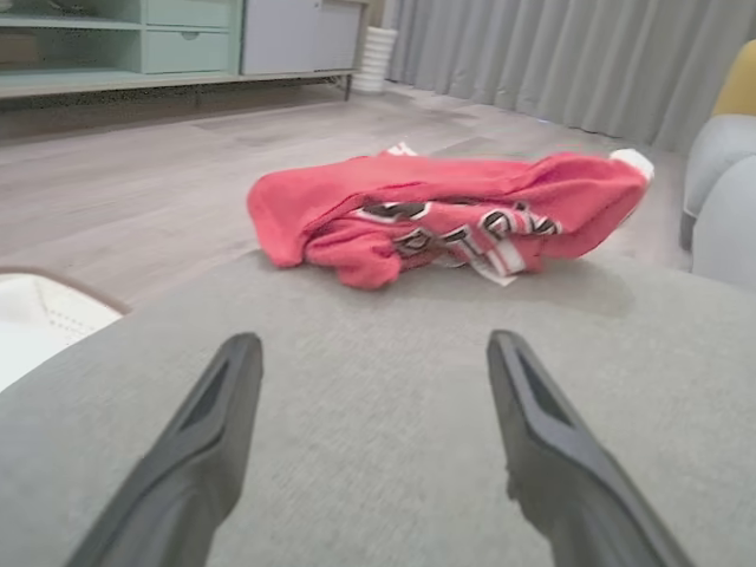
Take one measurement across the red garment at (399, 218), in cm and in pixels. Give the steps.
True span ≈ 27.3 cm
Edges: (258, 233), (644, 194)
Span in the image = √((644 − 258)² + (233 − 194)²) = 388 px
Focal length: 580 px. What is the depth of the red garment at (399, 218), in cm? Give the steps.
Distance from the camera = focal length × true span / span in the image = 580 × 27.3 / 388 = 40.8 cm
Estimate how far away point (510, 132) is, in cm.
307.7
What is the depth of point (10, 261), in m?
1.044
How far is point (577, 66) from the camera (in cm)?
350.0
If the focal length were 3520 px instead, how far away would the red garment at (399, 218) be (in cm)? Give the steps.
Distance from the camera = focal length × true span / span in the image = 3520 × 27.3 / 388 = 247.7 cm
